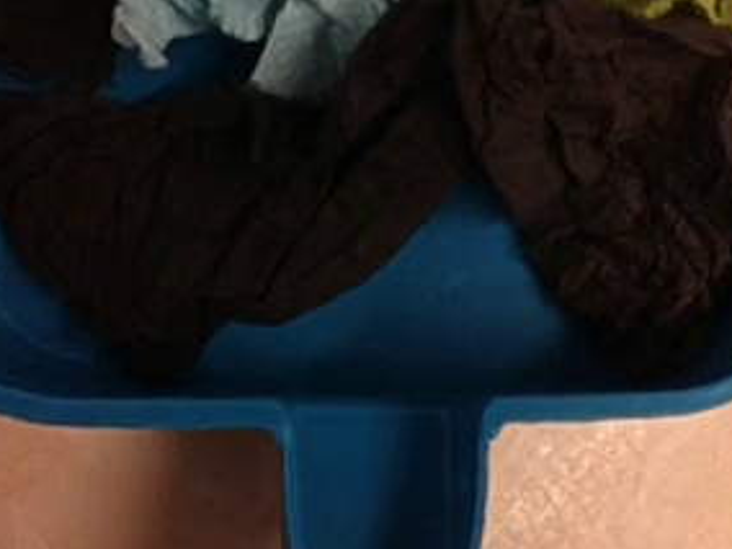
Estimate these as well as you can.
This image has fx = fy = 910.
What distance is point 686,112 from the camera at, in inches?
3.6in
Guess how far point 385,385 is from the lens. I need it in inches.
4.2in
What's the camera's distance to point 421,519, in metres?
0.087m
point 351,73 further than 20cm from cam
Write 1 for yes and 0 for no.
0
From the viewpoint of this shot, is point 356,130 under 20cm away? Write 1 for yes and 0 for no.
1
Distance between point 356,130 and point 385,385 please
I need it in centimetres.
3.1cm
